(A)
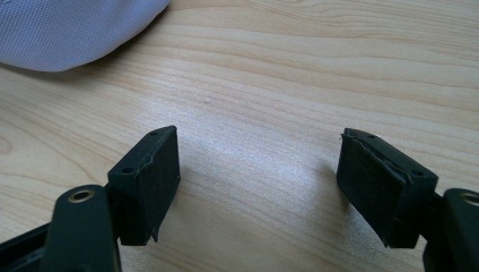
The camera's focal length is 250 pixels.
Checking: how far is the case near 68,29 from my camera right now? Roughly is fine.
About 10 cm.
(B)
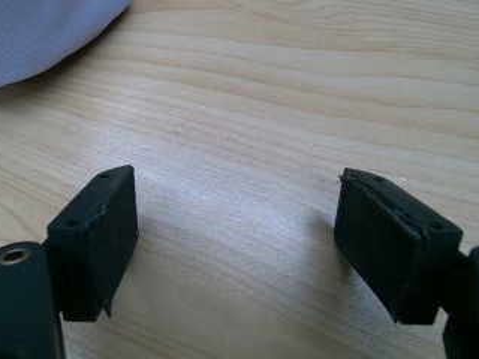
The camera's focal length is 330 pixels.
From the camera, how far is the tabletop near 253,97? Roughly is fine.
About 13 cm.
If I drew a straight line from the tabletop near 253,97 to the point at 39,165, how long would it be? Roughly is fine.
About 9 cm.
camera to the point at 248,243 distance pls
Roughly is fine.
About 10 cm.
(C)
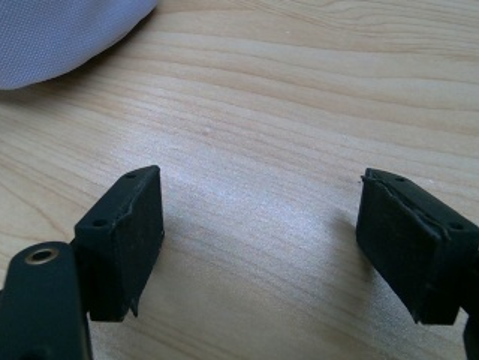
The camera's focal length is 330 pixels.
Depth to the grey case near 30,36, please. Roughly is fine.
About 11 cm.
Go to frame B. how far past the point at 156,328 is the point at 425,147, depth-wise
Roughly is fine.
About 4 cm.
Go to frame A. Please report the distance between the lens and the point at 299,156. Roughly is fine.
About 11 cm.
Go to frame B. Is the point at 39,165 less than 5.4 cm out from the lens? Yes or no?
No.
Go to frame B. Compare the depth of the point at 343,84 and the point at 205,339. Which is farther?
The point at 343,84.
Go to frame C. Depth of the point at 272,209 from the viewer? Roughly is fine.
About 11 cm.
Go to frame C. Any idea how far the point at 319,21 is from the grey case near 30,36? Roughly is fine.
About 12 cm.
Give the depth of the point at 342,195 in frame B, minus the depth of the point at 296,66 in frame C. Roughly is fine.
-5 cm.
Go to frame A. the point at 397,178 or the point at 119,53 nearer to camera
The point at 397,178.
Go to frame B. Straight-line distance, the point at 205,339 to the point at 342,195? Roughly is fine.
About 6 cm.
